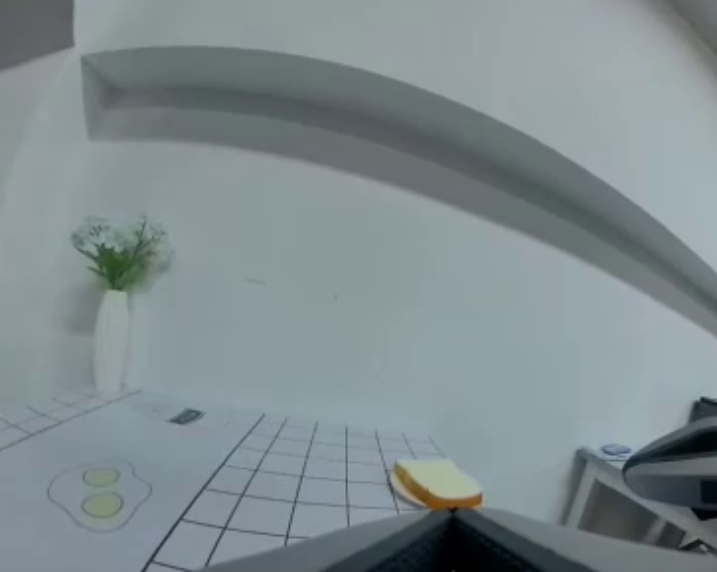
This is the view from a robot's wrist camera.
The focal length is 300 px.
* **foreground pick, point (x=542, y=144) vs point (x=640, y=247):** Point (x=542, y=144)
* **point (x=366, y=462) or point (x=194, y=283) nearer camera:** Point (x=366, y=462)
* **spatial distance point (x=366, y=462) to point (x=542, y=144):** 75.4 centimetres
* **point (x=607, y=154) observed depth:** 59.5 centimetres
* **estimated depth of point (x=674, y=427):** 67.2 centimetres
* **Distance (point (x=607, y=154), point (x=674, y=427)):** 113.2 centimetres
